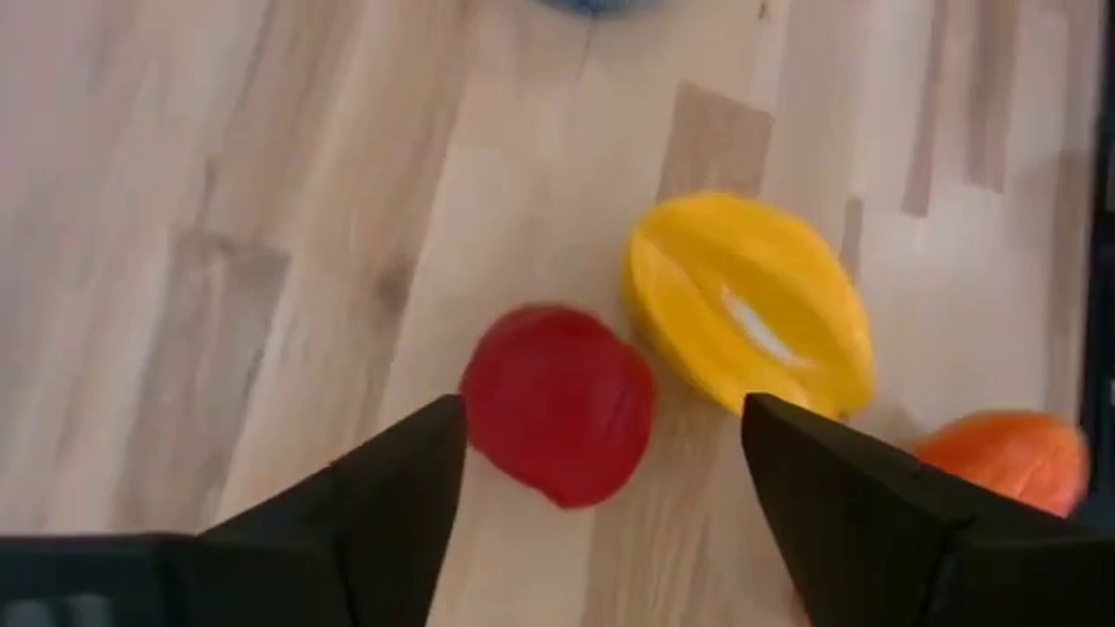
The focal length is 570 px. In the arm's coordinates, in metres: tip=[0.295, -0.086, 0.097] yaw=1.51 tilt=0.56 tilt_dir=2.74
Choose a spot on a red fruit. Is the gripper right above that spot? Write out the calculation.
Red fruit: pixel (560, 382)
Where the gripper would land: (559, 417)
Offset right in the image ≈ 0.000 m
Offset up in the image ≈ 0.010 m
Image right, in the arm's axes = (cos(yaw), sin(yaw)) = (cos(1.51), sin(1.51)) = (0.061, 0.998)
Image up, in the arm's axes = (-sin(yaw), cos(yaw)) = (-0.998, 0.061)
Move = offset right · image right + offset up · image up = 0.000 · (0.061, 0.998) + 0.010 · (-0.998, 0.061) = (-0.010, 0.001) m
Target = tip + move = (0.295, -0.086) + (-0.010, 0.001) = (0.285, -0.085) m
Length of the move = √((-0.010)² + 0.001²) = 0.010 m
Lined up (within 0.02 m)? 0.010 < 0.02, so yes
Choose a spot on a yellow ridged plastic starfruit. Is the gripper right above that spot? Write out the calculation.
Yellow ridged plastic starfruit: pixel (744, 305)
Where the gripper would land: (559, 417)
Offset right in the image ≈ 0.063 m
Offset up in the image ≈ 0.036 m
Image right, in the arm's axes = (cos(yaw), sin(yaw)) = (cos(1.51), sin(1.51)) = (0.061, 0.998)
Image up, in the arm's axes = (-sin(yaw), cos(yaw)) = (-0.998, 0.061)
Move = offset right · image right + offset up · image up = 0.063 · (0.061, 0.998) + 0.036 · (-0.998, 0.061) = (-0.032, 0.065) m
Target = tip + move = (0.295, -0.086) + (-0.032, 0.065) = (0.263, -0.021) m
Length of the move = √((-0.032)² + 0.065²) = 0.072 m
Lined up (within 0.02 m)? 0.072 ≥ 0.02, so no
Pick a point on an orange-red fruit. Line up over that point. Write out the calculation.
Orange-red fruit: pixel (1016, 451)
Where the gripper would land: (559, 417)
Offset right in the image ≈ 0.172 m
Offset up in the image ≈ -0.014 m
Image right, in the arm's axes = (cos(yaw), sin(yaw)) = (cos(1.51), sin(1.51)) = (0.061, 0.998)
Image up, in the arm's axes = (-sin(yaw), cos(yaw)) = (-0.998, 0.061)
Move = offset right · image right + offset up · image up = 0.172 · (0.061, 0.998) + (-0.014) · (-0.998, 0.061) = (0.024, 0.171) m
Target = tip + move = (0.295, -0.086) + (0.024, 0.171) = (0.319, 0.085) m
Length of the move = √(0.024² + 0.171²) = 0.173 m
Lined up before moving (within 0.02 m)? 0.173 ≥ 0.02, so no
